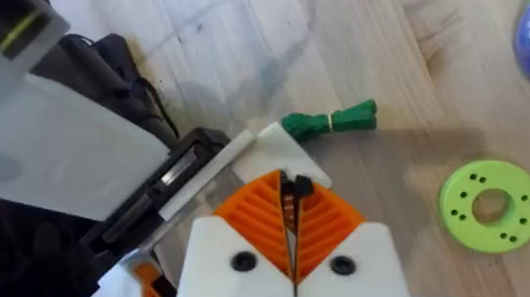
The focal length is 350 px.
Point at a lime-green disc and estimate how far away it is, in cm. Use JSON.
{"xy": [489, 205], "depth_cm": 34.8}
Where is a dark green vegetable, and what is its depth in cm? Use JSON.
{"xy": [330, 122], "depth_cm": 34.6}
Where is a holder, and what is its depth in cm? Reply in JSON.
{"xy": [284, 145], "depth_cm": 21.0}
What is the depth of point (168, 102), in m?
0.403
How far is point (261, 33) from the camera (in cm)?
37.6
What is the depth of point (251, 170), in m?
0.209
